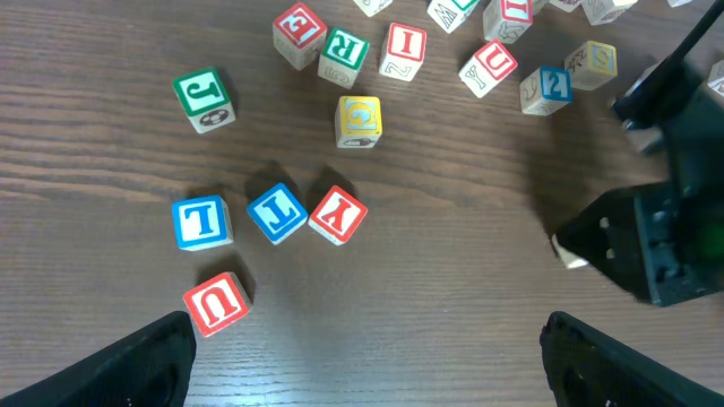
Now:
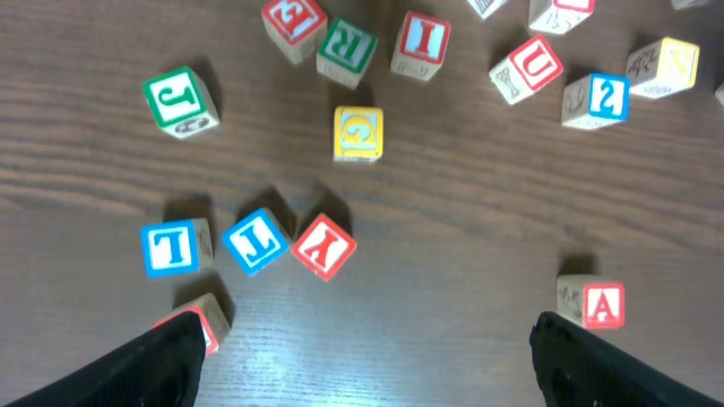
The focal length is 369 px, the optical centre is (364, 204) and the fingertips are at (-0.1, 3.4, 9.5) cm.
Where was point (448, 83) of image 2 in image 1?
[427, 82]
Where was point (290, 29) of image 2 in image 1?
[297, 37]
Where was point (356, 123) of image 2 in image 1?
[358, 109]
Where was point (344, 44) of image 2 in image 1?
[342, 47]
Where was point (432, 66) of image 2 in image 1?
[415, 64]
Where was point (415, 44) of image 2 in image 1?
[400, 46]
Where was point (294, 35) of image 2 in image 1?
[301, 41]
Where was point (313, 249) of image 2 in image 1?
[330, 215]
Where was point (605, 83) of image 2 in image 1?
[552, 74]
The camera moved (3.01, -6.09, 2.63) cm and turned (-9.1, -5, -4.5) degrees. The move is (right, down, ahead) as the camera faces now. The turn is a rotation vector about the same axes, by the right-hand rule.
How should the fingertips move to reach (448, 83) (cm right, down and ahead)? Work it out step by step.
Same point in image 1: (427, 82)
Lens distortion: small
Corrected for the turn = (427, 82) rotated by (9.1, 5, 4.5) degrees = (479, 17)
Shift in y = 17 - 83 = -66 px
Pixels from centre = 17 - 204 = -187 px
Depth = (focal length * move down - pixels from centre * move ahead) / shift = (369 * (-6.09) - (-187) * 2.63) / (-66) = (-2247.21 - (-491.81)) / (-66) = -1755.4 / (-66) = 26.6 cm
Right of the camera = (x - centre x) * depth / focal length = (448 - 364) * 26.6 / 369 = 6.1 cm
Down from the camera = (y - centre y) * depth / focal length = (83 - 204) * 26.6 / 369 = -8.7 cm
Offset = (right, down, depth) - fingertips = (6.1, -8.7, 26.6) - (-0.1, 3.4, 9.5) = (6.2, -12.1, 17.1) cm
Between the fingers? no
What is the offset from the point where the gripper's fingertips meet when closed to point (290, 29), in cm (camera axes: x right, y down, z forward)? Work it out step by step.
Same point in image 1: (297, 37)
Lens distortion: small
Corrected for the turn = (297, 37) rotated by (9.1, 5, 4.5) degrees = (342, -41)
Shift in y = -41 - 29 = -70 px
Pixels from centre = -41 - 204 = -245 px
Depth = (focal length * move down - pixels from centre * move ahead) / shift = (369 * (-6.09) - (-245) * 2.63) / (-70) = (-2247.21 - (-644.35)) / (-70) = -1602.86 / (-70) = 22.9 cm
Right of the camera = (x - centre x) * depth / focal length = (290 - 364) * 22.9 / 369 = -4.6 cm
Down from the camera = (y - centre y) * depth / focal length = (29 - 204) * 22.9 / 369 = -10.9 cm
Offset = (right, down, depth) - fingertips = (-4.6, -10.9, 22.9) - (-0.1, 3.4, 9.5) = (-4.5, -14.3, 13.4) cm
Between the fingers? no
